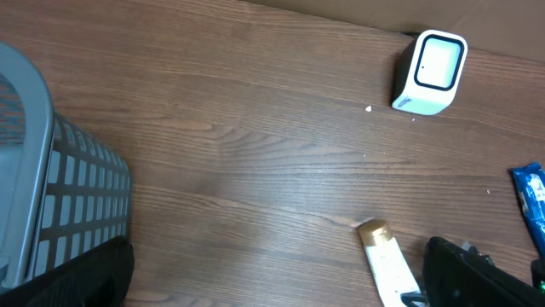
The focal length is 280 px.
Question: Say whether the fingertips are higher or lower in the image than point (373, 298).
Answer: Higher.

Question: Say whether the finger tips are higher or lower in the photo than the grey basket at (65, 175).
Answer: Lower.

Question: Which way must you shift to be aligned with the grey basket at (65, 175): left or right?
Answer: Left.

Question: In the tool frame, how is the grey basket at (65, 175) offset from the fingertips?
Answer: 0.184 metres left, then 0.050 metres down, then 0.138 metres forward.

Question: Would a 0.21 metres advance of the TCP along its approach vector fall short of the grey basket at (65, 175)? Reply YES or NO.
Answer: NO.

